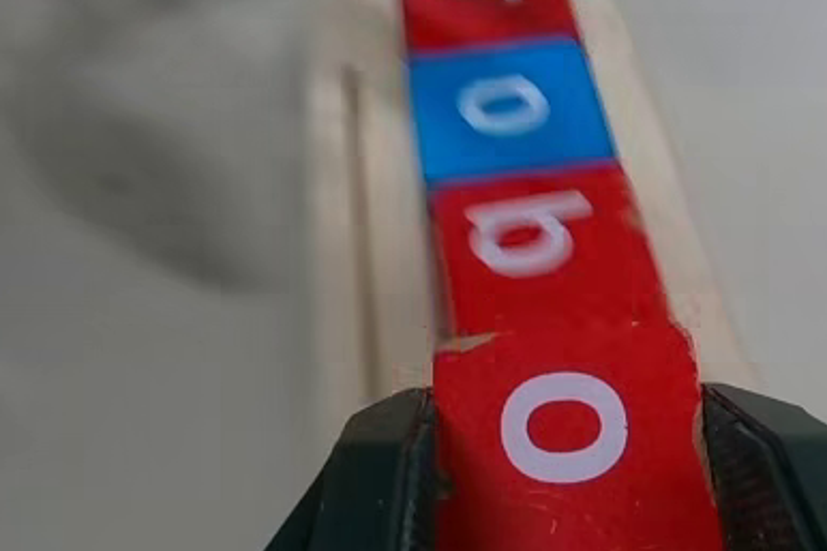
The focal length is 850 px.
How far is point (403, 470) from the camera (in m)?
0.076
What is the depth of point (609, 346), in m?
0.102
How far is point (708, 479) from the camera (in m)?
0.091
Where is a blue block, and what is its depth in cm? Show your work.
Pixel: (530, 93)
Endpoints: (416, 122), (599, 96)
Span in pixels = sqrt((599 - 416)^2 + (122 - 96)^2) = 185 px
Real span: about 2.9 cm
Depth = focal length * real span / span in pixels = 850 * 2.9 / 185 = 13.3 cm
